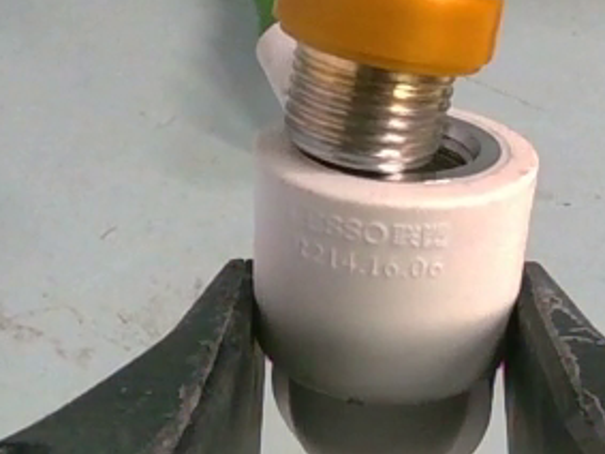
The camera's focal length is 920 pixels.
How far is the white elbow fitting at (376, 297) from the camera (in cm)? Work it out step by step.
True span: about 3.4 cm
Edges: (254, 294), (513, 301)
Span in the image = sqrt((513 - 254)^2 + (301 - 294)^2) = 259 px
Depth = focal length * true span / span in the image = 920 * 3.4 / 259 = 12.1 cm
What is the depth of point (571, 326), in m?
0.114
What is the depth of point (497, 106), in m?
0.399
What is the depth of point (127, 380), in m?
0.095
